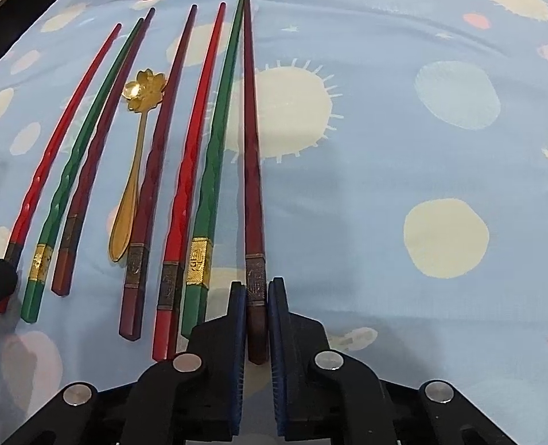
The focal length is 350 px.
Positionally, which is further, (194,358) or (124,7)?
(124,7)

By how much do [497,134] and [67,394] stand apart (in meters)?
0.191

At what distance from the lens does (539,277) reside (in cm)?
11.2

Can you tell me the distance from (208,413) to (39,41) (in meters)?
0.402

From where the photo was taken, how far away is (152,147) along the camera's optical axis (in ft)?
0.563

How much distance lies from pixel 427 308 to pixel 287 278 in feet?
0.176

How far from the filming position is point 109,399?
0.069m

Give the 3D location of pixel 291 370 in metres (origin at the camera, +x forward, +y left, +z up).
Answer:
(0.080, -0.004, -0.035)

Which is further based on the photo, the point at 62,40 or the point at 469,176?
the point at 62,40

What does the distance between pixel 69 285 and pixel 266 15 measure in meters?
0.207

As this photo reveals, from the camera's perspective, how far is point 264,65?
188 mm

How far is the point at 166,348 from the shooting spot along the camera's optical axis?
0.403 ft

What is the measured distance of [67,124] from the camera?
199mm

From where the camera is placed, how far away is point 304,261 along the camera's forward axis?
13.5cm

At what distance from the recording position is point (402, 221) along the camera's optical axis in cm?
13.4

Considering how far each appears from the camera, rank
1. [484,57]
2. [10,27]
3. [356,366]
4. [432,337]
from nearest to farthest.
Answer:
[356,366] → [432,337] → [484,57] → [10,27]

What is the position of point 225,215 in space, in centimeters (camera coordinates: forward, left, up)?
(14.9, 2.0, 0.3)

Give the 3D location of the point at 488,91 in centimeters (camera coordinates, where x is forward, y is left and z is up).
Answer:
(15.6, -11.5, 6.8)

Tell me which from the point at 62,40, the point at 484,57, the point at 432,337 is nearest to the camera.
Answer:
the point at 432,337

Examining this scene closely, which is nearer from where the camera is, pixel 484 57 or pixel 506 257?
pixel 506 257

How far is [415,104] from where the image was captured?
6.24 inches

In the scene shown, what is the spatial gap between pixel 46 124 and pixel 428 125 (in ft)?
0.783

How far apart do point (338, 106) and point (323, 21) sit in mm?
80
